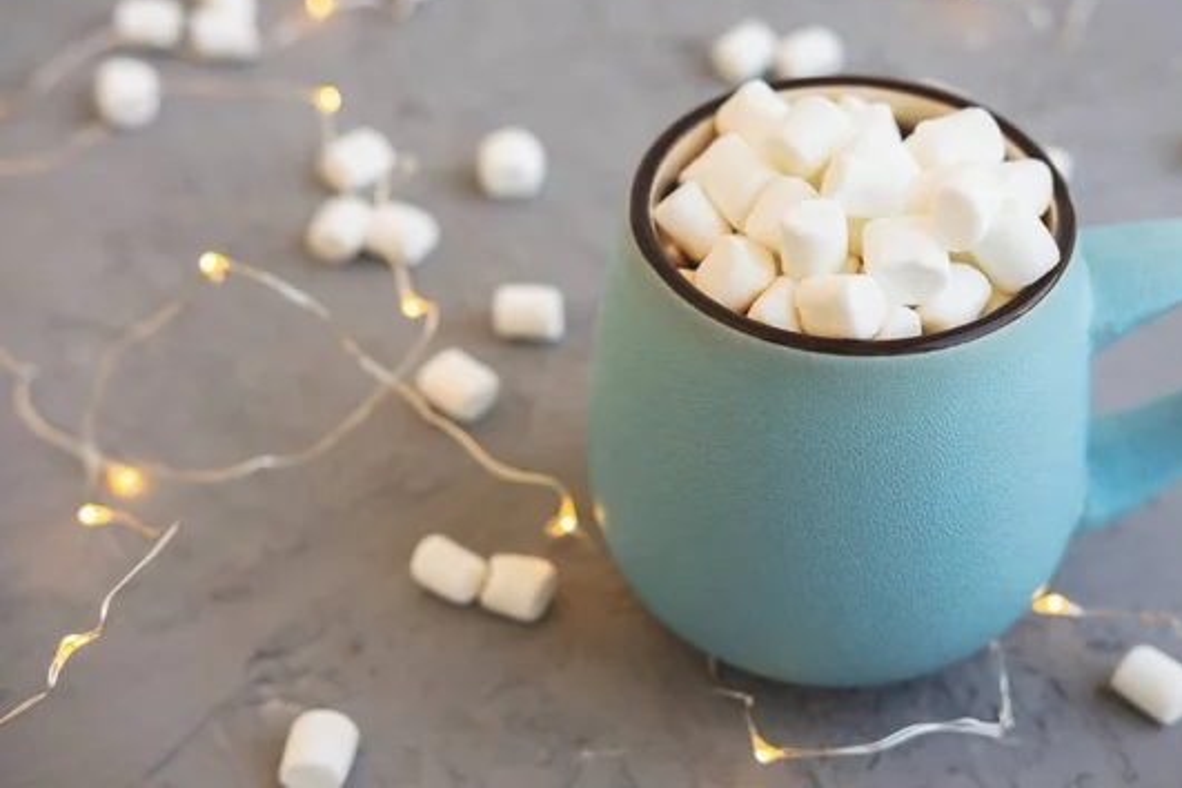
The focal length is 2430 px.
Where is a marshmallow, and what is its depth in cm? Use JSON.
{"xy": [1156, 684], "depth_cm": 46.0}
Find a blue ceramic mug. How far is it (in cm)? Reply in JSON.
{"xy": [898, 439], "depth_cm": 40.3}
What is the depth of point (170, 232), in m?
0.564
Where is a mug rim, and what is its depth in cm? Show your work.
Pixel: (822, 341)
Edges: (631, 217), (1071, 248)
Size in pixels = √((1071 − 631)² + (248 − 217)²) = 441 px
Physical size ≈ 7.6 cm
Depth = focal length × physical size / size in pixels = 2430 × 7.6 / 441 = 41.9 cm
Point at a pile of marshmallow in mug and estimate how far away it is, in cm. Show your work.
Pixel: (855, 219)
Edges: (660, 205), (1051, 237)
Size in pixels = √((1051 − 660)² + (237 − 205)²) = 392 px
Physical size ≈ 6.7 cm
Depth = focal length × physical size / size in pixels = 2430 × 6.7 / 392 = 41.5 cm
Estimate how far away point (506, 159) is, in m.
0.572
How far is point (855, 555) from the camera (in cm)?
41.6
